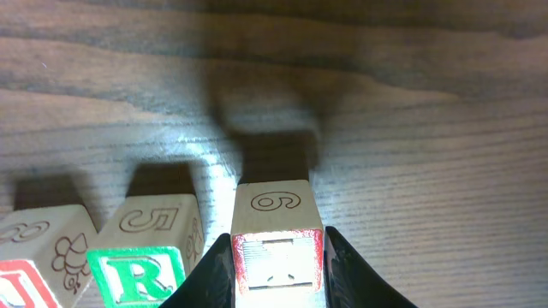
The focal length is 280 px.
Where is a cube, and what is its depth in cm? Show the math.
Pixel: (147, 247)
Opposite edges: (87, 255), (202, 248)
Size in pixels = sqrt((202 - 87)^2 + (255 - 248)^2) = 115 px
Physical size ≈ 3.9 cm
Distance from the camera = focal length * physical size / size in pixels = 280 * 3.9 / 115 = 9.5 cm
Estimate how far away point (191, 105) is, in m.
0.099
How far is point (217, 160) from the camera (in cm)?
10.9
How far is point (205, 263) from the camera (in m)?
0.072
